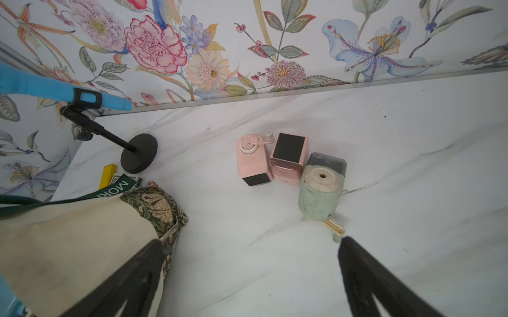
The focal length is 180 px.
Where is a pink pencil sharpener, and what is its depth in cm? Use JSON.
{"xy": [290, 153], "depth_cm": 27.9}
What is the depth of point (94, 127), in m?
0.380
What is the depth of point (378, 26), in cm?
30.2
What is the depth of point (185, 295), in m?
0.317
